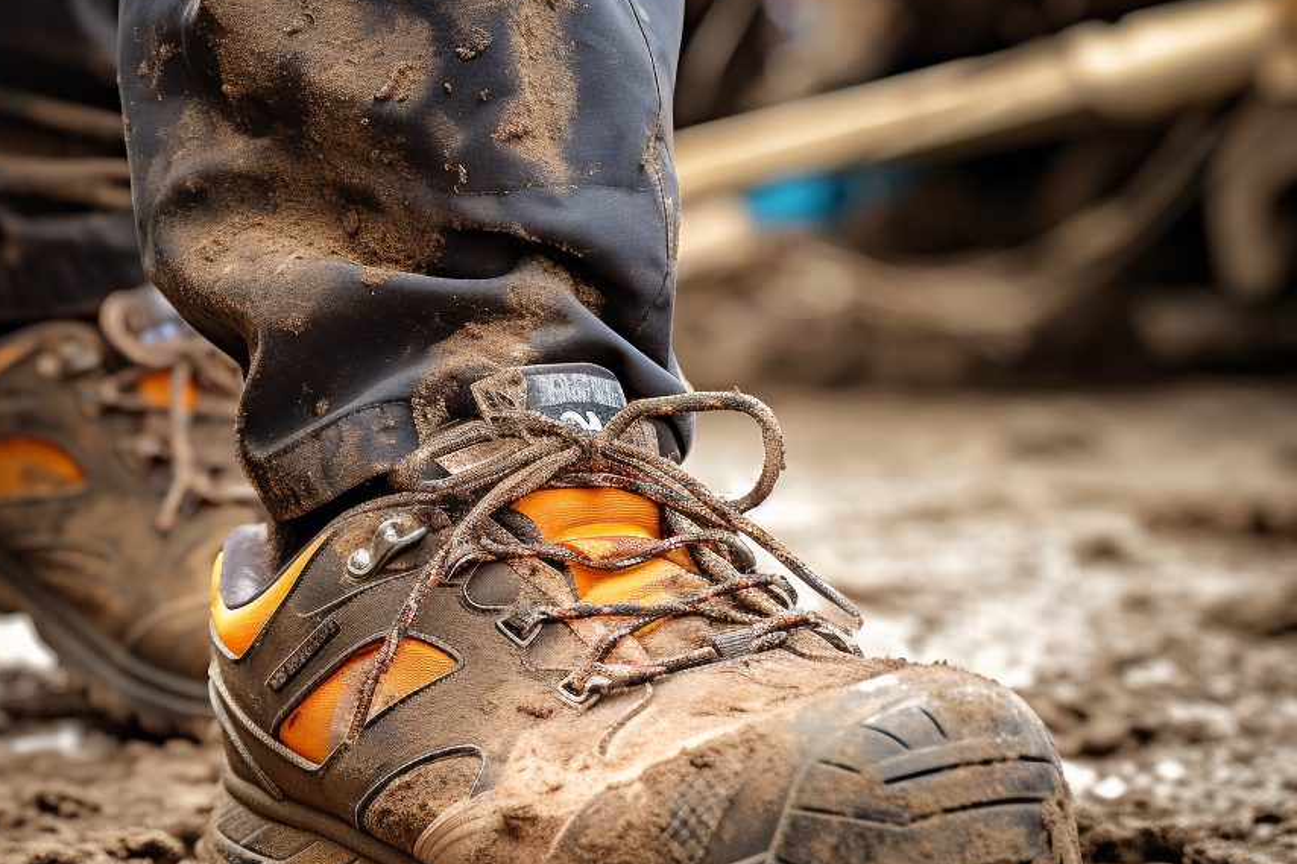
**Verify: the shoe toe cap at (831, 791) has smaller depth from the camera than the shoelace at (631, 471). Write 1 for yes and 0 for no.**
1

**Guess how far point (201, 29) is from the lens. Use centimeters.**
78

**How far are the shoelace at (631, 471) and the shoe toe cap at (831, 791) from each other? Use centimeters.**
14

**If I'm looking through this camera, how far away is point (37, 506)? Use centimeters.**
104

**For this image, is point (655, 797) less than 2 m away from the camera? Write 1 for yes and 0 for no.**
1

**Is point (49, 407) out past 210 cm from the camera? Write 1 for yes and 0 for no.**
0

